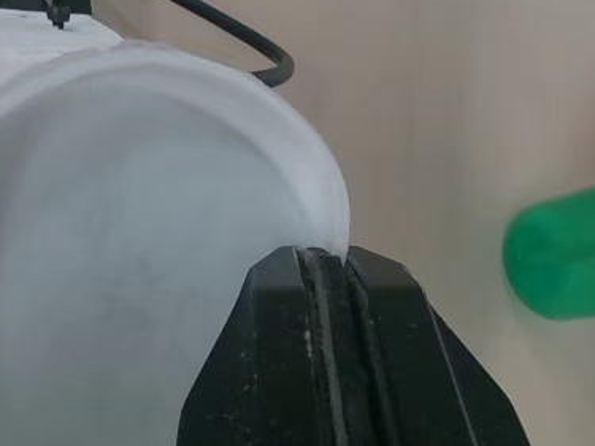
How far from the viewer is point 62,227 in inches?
3.78

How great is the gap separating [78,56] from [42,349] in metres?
0.05

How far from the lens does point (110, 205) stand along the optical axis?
9.9 centimetres

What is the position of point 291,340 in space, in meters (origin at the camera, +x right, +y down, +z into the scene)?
(-0.001, 0.012, 0.067)

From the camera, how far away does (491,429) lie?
62 mm

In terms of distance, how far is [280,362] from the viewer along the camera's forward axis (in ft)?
0.21

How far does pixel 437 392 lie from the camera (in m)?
0.06

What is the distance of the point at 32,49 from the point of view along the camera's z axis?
144mm

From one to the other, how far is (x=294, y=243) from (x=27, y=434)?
5.0 cm

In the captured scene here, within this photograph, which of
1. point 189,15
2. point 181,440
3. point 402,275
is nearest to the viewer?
point 181,440

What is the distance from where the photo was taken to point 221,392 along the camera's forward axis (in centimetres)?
6.4

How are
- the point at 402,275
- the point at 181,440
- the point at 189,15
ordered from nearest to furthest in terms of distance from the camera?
the point at 181,440 < the point at 402,275 < the point at 189,15

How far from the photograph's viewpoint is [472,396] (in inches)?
2.54

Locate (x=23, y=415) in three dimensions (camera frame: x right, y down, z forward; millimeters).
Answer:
(-40, 28, 91)

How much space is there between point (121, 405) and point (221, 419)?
0.152 feet

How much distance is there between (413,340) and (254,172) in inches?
1.73

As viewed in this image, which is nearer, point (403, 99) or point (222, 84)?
point (222, 84)

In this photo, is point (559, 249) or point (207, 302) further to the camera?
point (559, 249)

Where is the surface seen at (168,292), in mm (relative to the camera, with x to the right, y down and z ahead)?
(-22, 12, 105)

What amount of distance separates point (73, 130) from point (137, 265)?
0.03m

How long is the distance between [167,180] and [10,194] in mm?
24

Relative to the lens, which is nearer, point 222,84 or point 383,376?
point 383,376

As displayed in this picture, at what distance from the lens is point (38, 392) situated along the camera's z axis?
94 mm
